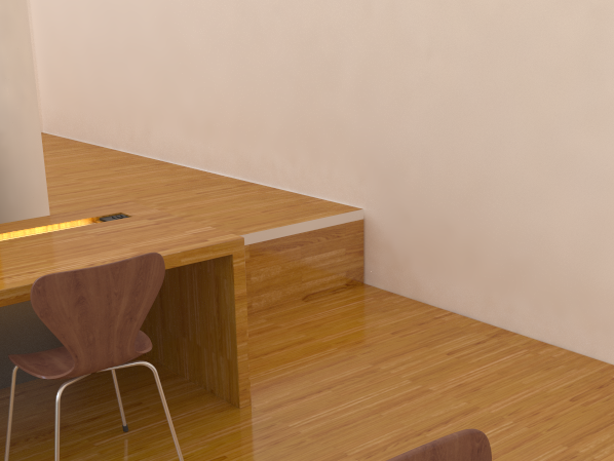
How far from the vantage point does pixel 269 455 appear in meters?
2.79

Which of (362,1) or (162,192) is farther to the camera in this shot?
(162,192)

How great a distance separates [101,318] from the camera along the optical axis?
2.44m

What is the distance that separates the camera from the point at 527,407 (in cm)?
308

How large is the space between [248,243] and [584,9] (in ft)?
5.42

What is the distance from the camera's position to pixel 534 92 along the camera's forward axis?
139 inches

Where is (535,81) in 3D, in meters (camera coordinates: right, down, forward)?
(0.87, -0.57, 3.51)

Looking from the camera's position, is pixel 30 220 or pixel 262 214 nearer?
pixel 30 220

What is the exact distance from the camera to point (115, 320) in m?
2.47

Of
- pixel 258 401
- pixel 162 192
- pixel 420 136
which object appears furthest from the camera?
pixel 162 192

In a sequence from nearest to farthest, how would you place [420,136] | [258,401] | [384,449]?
[384,449] < [258,401] < [420,136]

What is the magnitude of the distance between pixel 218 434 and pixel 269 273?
1248mm

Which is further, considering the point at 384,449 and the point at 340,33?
the point at 340,33

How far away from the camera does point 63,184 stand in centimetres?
512

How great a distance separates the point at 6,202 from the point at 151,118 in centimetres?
220

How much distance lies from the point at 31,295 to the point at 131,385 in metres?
1.10

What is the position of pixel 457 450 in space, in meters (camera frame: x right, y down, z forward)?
(0.24, 0.35, 1.42)

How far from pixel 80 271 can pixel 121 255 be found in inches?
18.1

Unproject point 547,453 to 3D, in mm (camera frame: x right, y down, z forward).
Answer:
(742, 686, 2766)

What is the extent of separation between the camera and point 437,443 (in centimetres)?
140

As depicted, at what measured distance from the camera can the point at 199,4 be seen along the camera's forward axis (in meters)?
5.18

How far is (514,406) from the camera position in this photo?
3.09m

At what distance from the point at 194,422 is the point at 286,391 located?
1.26ft
